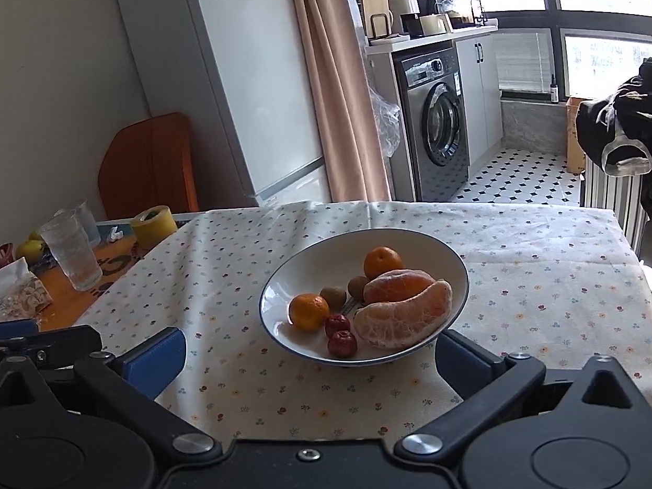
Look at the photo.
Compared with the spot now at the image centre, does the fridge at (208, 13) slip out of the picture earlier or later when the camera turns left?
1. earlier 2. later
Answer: 2. later
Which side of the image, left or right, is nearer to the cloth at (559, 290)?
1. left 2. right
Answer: 2. right
